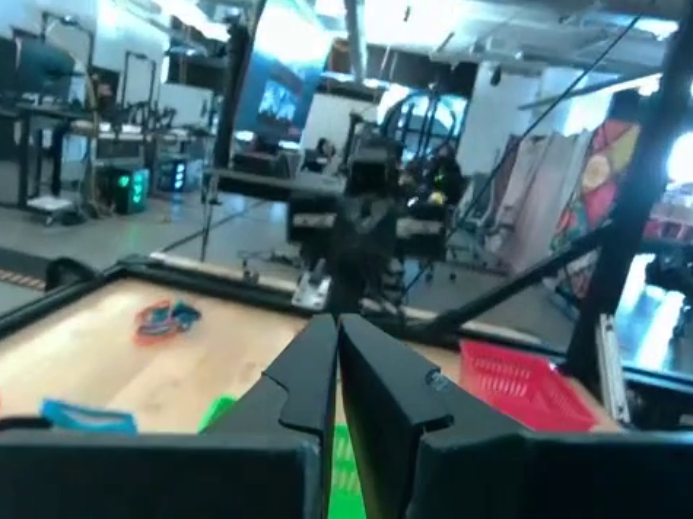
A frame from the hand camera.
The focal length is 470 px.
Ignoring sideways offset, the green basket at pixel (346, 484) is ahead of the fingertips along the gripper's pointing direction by 18.7 cm.
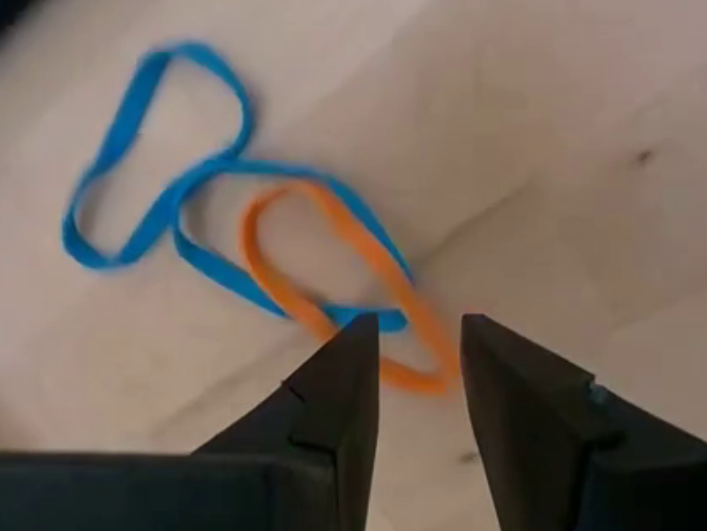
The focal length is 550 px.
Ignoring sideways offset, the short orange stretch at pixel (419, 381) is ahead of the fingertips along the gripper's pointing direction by 3.5 cm.
